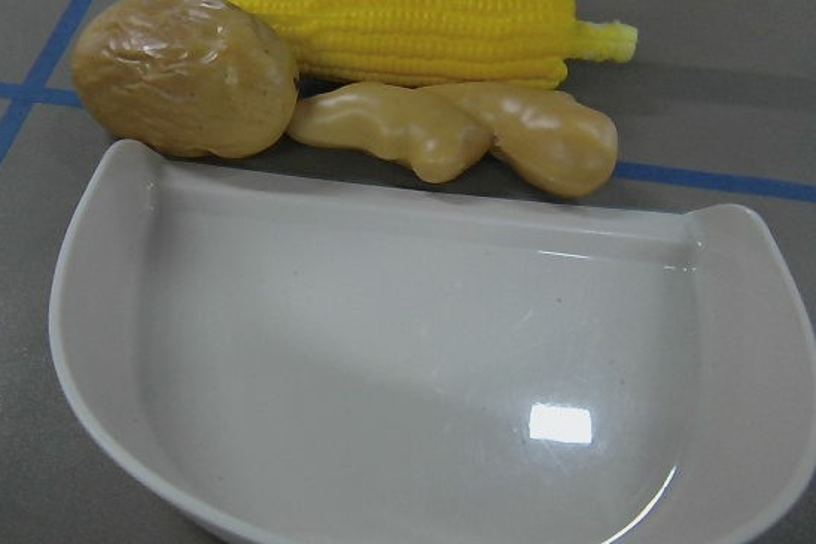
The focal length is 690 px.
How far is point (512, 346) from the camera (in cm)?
24.4
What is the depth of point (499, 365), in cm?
24.0
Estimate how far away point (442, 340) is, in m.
0.244
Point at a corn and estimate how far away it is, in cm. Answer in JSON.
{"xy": [396, 26], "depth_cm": 27.6}
